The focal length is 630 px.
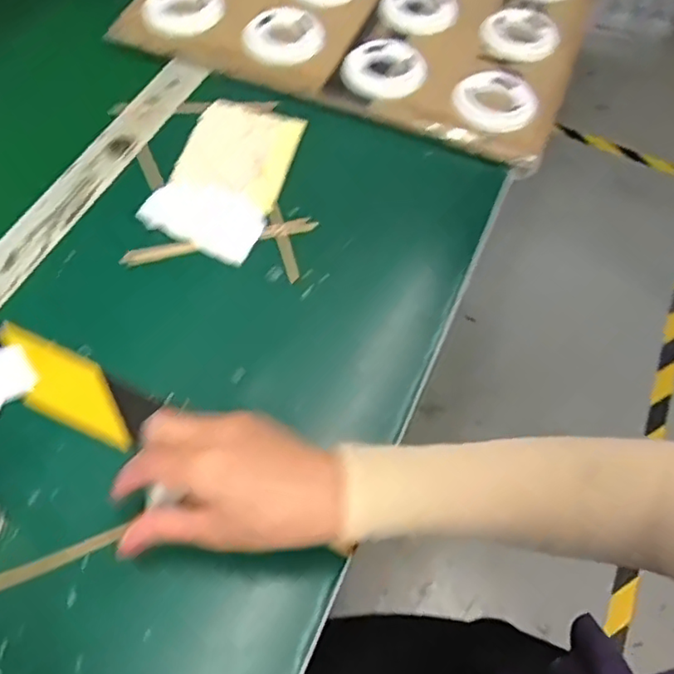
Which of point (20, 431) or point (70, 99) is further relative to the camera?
point (70, 99)

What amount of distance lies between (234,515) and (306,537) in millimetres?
40

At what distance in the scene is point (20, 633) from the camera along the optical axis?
0.358 m

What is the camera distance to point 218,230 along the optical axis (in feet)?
1.654

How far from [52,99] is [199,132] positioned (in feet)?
1.692

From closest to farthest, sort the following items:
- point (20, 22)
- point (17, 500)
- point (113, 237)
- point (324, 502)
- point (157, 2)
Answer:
point (324, 502) < point (17, 500) < point (113, 237) < point (157, 2) < point (20, 22)

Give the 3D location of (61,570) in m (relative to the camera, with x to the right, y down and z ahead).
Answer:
(-0.166, 0.140, 0.379)

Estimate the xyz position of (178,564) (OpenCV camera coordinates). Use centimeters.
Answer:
(-9.6, 13.8, 38.4)

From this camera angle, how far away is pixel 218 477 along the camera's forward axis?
330mm

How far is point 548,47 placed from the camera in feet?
2.212

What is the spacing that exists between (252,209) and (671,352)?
4.340 ft

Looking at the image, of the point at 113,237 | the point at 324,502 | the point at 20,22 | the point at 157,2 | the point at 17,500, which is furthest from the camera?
the point at 20,22

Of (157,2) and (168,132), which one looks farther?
(157,2)

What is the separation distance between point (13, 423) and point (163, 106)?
1.077ft

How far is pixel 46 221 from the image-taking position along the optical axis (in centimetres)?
50.7

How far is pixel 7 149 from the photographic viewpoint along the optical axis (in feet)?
3.162

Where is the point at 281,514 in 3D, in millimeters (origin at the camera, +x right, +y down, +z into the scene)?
(-29, 93, 332)

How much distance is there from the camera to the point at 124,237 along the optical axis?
50.1cm

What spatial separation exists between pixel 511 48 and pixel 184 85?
0.333 metres

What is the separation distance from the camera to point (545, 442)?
0.379 m

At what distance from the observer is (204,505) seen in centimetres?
33.1

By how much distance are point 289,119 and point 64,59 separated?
0.536 m

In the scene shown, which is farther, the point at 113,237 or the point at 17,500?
the point at 113,237
